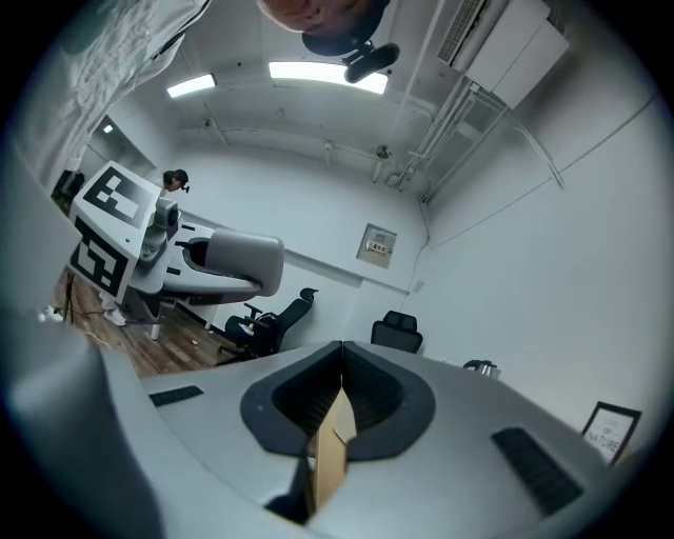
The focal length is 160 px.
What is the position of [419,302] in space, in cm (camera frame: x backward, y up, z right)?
(-186.2, -47.9, 101.8)

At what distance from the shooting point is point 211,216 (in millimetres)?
2060

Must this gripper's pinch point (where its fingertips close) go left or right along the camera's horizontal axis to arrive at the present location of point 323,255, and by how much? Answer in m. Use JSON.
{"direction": "left", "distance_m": 0.201}

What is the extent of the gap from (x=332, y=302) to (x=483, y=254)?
5.765 feet

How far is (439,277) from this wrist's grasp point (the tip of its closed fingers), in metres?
1.873

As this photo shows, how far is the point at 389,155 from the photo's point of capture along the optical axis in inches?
73.77

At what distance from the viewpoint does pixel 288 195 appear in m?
2.187

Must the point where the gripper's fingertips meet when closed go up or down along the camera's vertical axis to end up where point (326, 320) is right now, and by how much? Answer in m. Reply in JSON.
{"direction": "down", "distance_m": 0.687}

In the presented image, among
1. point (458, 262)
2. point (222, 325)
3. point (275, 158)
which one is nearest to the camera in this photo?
point (458, 262)

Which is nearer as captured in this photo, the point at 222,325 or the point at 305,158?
the point at 222,325

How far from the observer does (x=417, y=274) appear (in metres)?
2.073

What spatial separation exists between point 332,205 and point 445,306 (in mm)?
1912

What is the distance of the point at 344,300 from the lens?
2.095 meters

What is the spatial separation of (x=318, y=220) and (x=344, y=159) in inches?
43.51

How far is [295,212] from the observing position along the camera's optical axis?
7.082ft

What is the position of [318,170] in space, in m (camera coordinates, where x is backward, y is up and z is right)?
(-2.287, 1.507, -0.329)

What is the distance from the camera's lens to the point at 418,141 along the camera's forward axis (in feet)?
5.206

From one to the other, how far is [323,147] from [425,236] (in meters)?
2.071

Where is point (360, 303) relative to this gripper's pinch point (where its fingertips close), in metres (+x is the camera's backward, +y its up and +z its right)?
(-1.985, -0.469, 0.294)

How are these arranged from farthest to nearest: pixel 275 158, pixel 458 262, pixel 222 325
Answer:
pixel 275 158 → pixel 222 325 → pixel 458 262

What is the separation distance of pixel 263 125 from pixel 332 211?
72.33 inches

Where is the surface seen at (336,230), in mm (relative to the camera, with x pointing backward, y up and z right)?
(-2168, 486, -40)

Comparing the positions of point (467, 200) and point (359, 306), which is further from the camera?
point (359, 306)

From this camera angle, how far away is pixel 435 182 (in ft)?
6.686

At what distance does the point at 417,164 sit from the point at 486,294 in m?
1.902

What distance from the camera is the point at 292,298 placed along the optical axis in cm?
205.0

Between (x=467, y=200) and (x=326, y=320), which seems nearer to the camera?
(x=467, y=200)
